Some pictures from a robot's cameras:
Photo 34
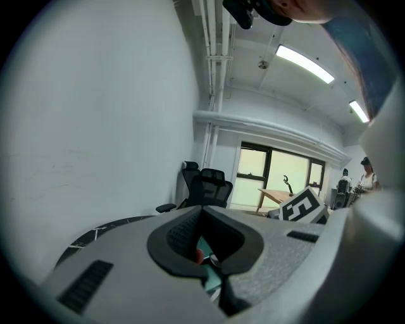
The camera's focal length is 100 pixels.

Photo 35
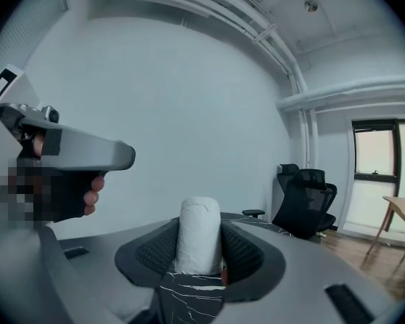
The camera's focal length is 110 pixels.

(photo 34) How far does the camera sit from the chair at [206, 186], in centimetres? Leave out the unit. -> 117.6
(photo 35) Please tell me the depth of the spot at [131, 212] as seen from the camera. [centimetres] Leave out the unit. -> 63.8
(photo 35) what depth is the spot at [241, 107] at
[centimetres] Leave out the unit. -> 111.6
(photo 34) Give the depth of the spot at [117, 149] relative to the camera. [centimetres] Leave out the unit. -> 47.1
